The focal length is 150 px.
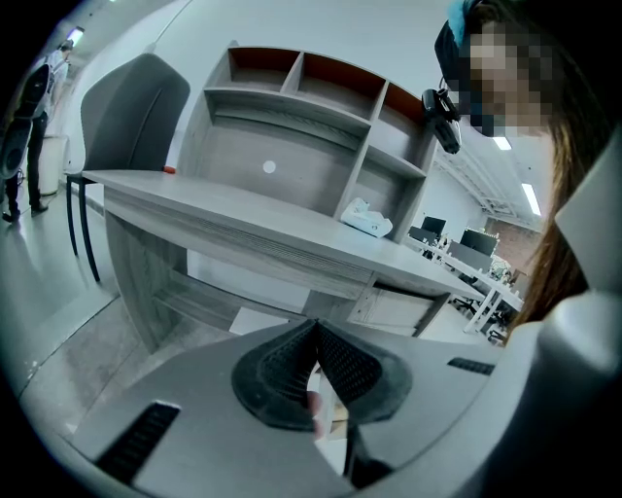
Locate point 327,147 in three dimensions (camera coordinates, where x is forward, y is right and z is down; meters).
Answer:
(0.495, 0.054, -0.378)

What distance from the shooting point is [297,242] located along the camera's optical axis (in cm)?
14.8

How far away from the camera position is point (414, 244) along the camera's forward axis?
118.79 inches

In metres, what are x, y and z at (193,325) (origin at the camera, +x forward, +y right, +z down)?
(0.557, -0.587, 0.389)

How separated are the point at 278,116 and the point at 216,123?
27.1cm

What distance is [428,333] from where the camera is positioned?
276 mm

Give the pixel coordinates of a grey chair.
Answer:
[127,117]

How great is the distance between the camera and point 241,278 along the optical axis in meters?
0.66

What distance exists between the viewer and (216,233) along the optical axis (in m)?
0.18

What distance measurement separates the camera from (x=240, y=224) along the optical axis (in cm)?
13.9

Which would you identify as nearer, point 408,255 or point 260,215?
point 260,215

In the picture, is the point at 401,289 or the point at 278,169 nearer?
the point at 401,289

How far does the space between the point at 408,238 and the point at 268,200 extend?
3.45 metres

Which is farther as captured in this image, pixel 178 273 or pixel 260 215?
pixel 178 273

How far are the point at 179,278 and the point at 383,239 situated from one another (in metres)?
0.81

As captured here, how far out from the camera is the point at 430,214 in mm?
3074

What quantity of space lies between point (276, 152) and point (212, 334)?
85.7cm

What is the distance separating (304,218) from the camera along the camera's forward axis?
0.29 metres
